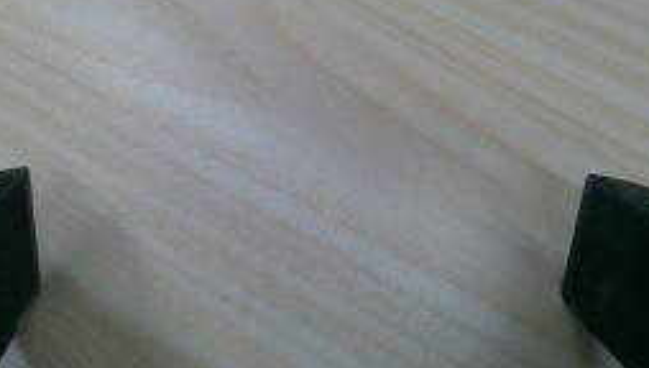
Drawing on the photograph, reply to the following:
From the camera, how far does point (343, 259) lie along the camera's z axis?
101 mm

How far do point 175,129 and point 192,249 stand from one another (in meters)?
0.03

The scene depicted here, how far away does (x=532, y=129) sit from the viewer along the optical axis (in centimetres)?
11.7

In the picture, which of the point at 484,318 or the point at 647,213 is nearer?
the point at 647,213

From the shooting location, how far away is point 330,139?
0.11 metres

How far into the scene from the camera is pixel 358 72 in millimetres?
118

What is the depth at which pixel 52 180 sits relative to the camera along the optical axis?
0.327ft

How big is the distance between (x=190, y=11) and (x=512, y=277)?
8.4 cm

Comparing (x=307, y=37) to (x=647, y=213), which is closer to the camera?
(x=647, y=213)

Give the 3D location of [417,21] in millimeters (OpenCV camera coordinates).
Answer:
(20, -36, 125)

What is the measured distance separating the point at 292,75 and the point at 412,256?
0.144 feet

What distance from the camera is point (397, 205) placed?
0.351 feet

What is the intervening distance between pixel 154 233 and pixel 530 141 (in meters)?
0.07

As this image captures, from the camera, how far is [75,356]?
0.09 metres

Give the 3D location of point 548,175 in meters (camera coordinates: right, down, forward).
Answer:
(0.042, -0.002, 0.113)

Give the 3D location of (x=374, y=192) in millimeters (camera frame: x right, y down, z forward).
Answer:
(9, 2, 107)

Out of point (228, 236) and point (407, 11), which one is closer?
point (228, 236)

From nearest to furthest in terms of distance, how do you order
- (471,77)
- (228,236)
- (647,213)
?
(647,213) < (228,236) < (471,77)

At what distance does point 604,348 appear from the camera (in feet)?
0.33

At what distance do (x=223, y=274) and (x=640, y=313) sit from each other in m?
0.06

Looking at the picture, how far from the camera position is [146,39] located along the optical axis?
11.5 centimetres

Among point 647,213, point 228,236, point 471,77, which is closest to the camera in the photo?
point 647,213

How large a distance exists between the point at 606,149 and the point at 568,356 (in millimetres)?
42
